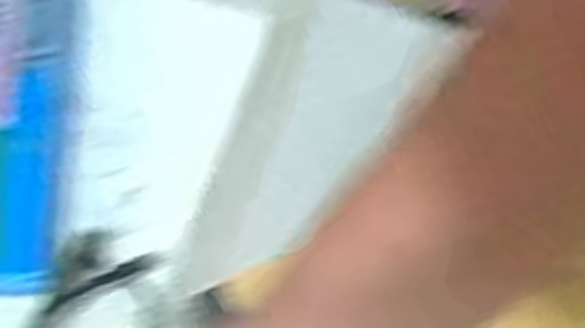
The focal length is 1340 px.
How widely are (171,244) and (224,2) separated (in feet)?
0.355

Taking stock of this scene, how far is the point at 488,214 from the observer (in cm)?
30.9

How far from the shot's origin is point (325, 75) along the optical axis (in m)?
0.526

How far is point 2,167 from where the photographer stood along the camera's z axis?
0.496m

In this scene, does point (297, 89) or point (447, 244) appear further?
point (297, 89)

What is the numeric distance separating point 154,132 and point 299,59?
0.210ft

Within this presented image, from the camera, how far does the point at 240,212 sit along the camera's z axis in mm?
507

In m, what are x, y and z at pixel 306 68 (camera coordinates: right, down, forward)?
(0.006, -0.038, 0.528)

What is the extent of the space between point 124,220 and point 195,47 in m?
0.080

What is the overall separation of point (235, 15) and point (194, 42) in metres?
0.020

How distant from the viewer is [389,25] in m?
0.539

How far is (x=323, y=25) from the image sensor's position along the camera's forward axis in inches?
21.15

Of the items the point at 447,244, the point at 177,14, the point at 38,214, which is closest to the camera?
the point at 447,244

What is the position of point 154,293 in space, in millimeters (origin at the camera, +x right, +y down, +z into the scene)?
(-50, 47, 484)

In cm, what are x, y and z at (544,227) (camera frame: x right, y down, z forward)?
(5.9, 1.5, 31.4)

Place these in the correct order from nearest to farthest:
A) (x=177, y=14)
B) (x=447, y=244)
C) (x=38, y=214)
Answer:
(x=447, y=244) < (x=38, y=214) < (x=177, y=14)

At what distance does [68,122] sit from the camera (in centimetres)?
51.5

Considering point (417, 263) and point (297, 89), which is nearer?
point (417, 263)

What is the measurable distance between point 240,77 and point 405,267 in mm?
229

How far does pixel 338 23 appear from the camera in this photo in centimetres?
53.8

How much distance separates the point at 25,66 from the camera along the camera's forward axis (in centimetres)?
51.6

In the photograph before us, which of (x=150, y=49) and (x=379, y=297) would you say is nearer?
(x=379, y=297)
